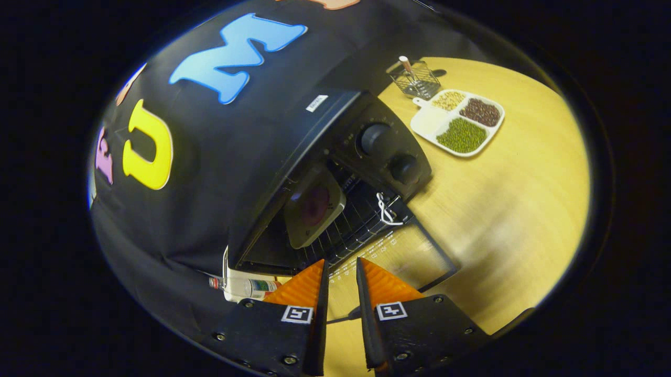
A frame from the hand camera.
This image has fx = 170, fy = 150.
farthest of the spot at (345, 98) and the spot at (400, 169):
the spot at (400, 169)
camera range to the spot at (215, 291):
47 cm
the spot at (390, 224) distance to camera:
20 cm
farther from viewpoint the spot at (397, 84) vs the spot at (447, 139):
the spot at (397, 84)
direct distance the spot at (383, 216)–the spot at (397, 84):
34 cm
